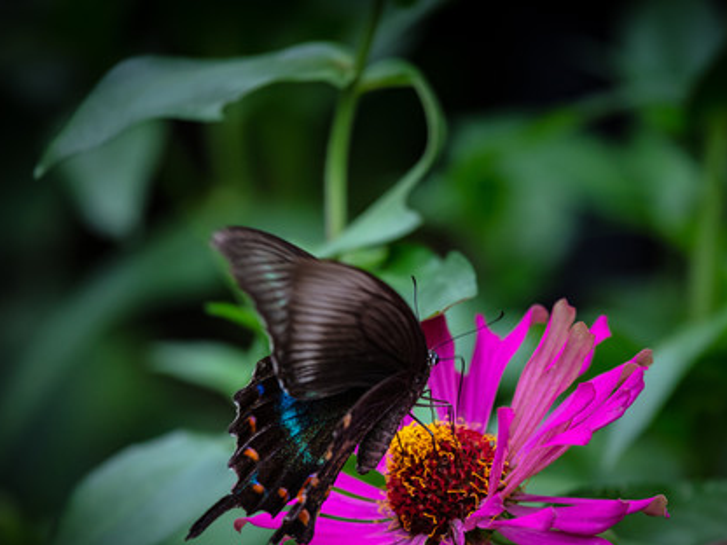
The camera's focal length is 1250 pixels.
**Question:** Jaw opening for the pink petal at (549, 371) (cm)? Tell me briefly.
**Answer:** Something like 1.0 centimetres.

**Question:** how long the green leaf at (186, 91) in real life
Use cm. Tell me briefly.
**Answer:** Around 7.8 centimetres, longest side.

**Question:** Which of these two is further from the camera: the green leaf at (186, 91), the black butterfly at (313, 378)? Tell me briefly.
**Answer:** Farther: the green leaf

